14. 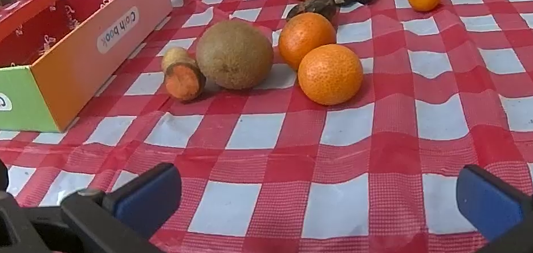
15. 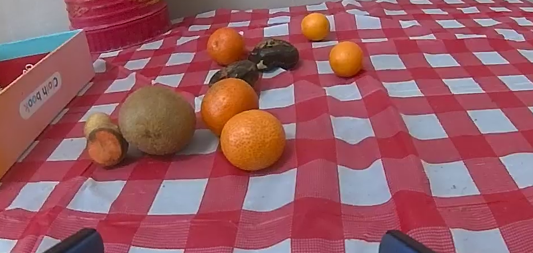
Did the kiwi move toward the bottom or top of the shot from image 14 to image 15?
bottom
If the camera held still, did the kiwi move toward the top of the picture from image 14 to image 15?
no
